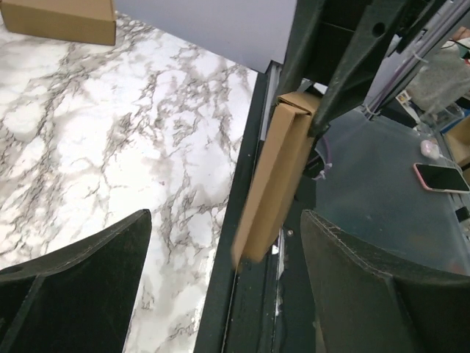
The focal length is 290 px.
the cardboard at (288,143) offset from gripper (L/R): 4.2 cm to the right
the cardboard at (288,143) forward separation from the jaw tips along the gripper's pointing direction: 6.5 cm
